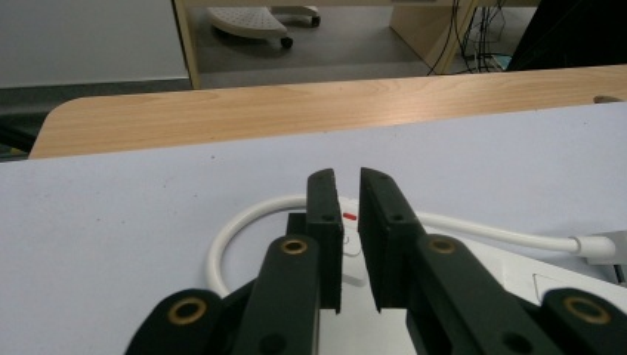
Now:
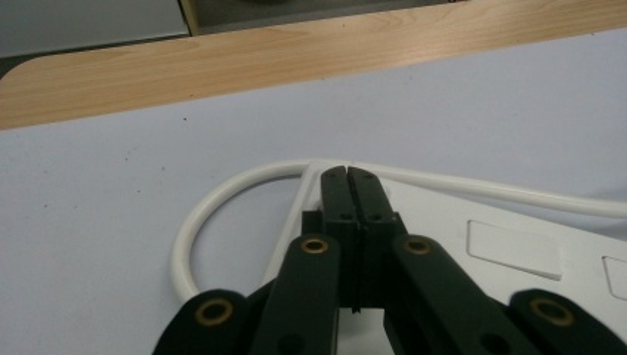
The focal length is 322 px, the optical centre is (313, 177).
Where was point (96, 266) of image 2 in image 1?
[141, 271]
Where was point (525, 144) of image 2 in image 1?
[484, 192]
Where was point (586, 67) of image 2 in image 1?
[531, 135]
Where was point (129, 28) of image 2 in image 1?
[132, 70]
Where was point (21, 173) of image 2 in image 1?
[77, 193]
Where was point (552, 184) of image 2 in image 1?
[504, 224]
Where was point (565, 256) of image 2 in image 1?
[508, 272]
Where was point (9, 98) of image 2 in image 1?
[56, 130]
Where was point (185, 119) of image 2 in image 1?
[213, 157]
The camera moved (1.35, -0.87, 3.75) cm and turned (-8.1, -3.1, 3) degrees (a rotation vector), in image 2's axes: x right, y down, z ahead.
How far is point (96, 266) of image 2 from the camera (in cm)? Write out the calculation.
Match in image 1: (141, 271)
Lens distortion: small
Corrected for the turn = (141, 271) rotated by (8.1, 3.1, -3) degrees = (171, 229)
Shift in x = 171 - 96 = 75 px
Pixels from centre = 171 - 313 = -142 px
Depth = (focal length * move right - pixels from centre * move ahead) / shift = (322 * 1.35 - (-142) * 3.75) / 75 = (434.7 - (-532.5)) / 75 = 967.2 / 75 = 12.9 cm
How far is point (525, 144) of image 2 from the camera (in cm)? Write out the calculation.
Match in image 1: (484, 192)
Lens distortion: small
Corrected for the turn = (484, 192) rotated by (8.1, 3.1, -3) degrees = (507, 136)
Shift in x = 507 - 525 = -18 px
Pixels from centre = 507 - 313 = 194 px
Depth = (focal length * move right - pixels from centre * move ahead) / shift = (322 * 1.35 - 194 * 3.75) / (-18) = (434.7 - 727.5) / (-18) = -292.8 / (-18) = 16.3 cm
